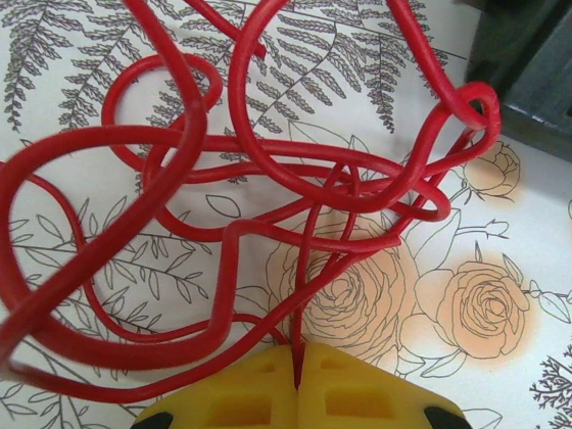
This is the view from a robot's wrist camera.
What's the depth of the surface at (x=56, y=226) in this frame, in centimeters? Digits only. 8.9
What is the Euclidean distance between the surface at (x=380, y=66) and the surface at (x=517, y=130), in centimeters? Digits only. 4.1
Is the surface at (x=321, y=67) less than 20 centimeters away from where the picture was taken? (yes/no) Yes
How far is it from the surface at (x=56, y=226) over to the surface at (x=362, y=194), in centimeters? Digits only. 7.2
What depth does the camera see the surface at (x=380, y=66) at, in centimeters? Digits only. 11.2
Between the surface at (x=189, y=300) and the surface at (x=321, y=67), what's the distance, in centimeters? Digits only. 7.0
Can you tell if the surface at (x=539, y=368) is more than 8 centimeters away from the camera? (yes/no) Yes
